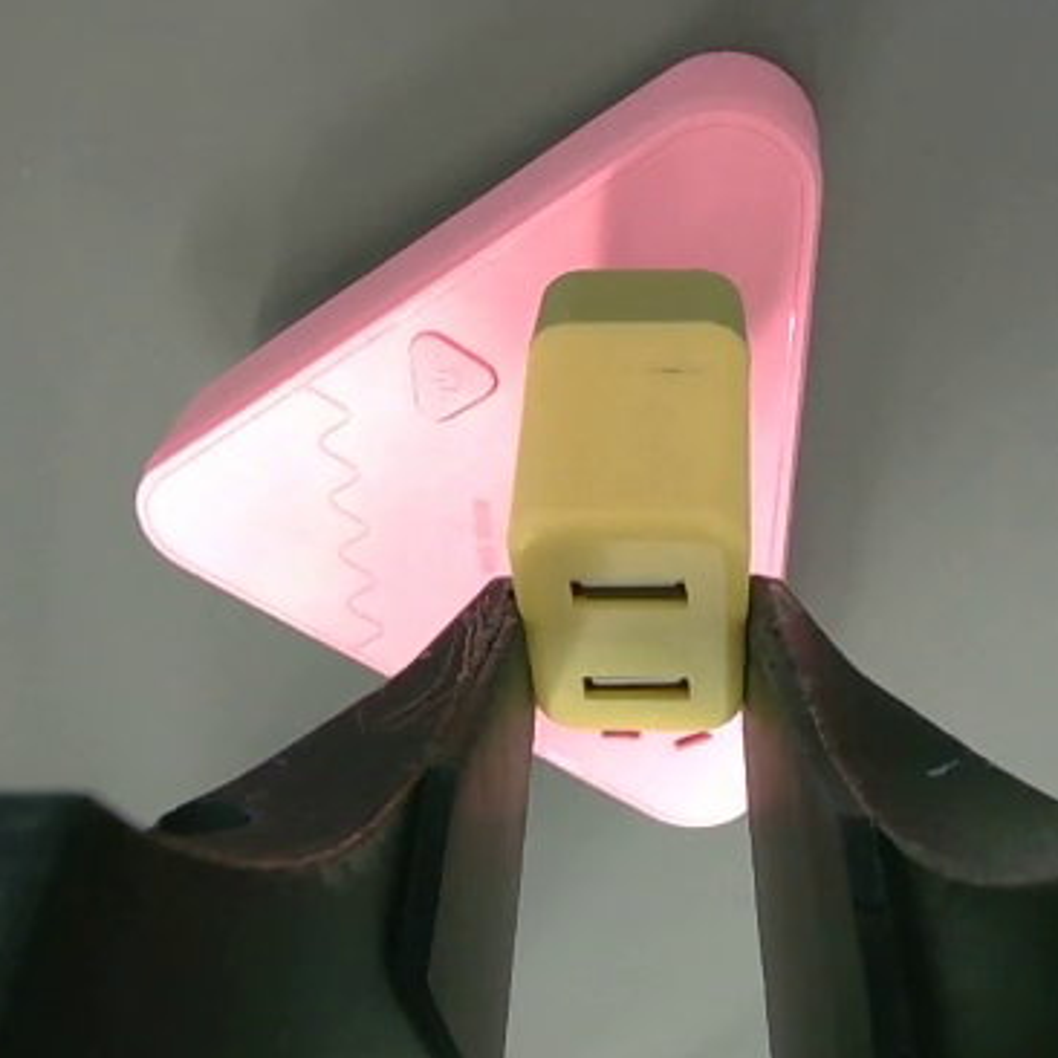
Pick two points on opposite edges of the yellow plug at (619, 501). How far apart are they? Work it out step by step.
Physical size: about 2.7 cm
Opposite edges: (513, 501), (747, 501)
Apparent size = 747 - 513 = 234 px
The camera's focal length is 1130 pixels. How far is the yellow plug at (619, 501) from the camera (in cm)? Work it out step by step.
Depth = focal length * physical size / apparent size = 1130 * 2.7 / 234 = 13.0 cm
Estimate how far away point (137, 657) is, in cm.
31.3
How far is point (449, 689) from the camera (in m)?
0.112
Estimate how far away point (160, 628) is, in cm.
30.3
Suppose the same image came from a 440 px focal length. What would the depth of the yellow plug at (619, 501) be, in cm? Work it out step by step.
Depth = focal length * physical size / apparent size = 440 * 2.7 / 234 = 5.1 cm
